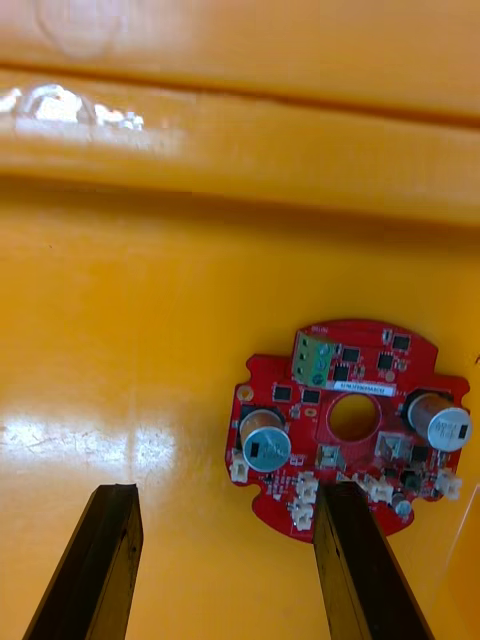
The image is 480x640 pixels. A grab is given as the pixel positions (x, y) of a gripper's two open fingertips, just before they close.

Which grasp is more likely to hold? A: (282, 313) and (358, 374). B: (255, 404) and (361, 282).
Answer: A

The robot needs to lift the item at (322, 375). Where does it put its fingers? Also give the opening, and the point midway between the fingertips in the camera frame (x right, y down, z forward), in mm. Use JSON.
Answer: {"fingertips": [[265, 353], [350, 360]], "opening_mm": 31, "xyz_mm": [28, 16, 139]}

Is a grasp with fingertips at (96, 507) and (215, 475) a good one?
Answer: No

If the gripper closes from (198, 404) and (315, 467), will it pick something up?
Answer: Yes

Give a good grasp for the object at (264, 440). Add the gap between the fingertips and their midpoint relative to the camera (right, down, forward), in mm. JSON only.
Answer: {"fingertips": [[212, 449], [312, 415]], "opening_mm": 38, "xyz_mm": [11, 44, 141]}

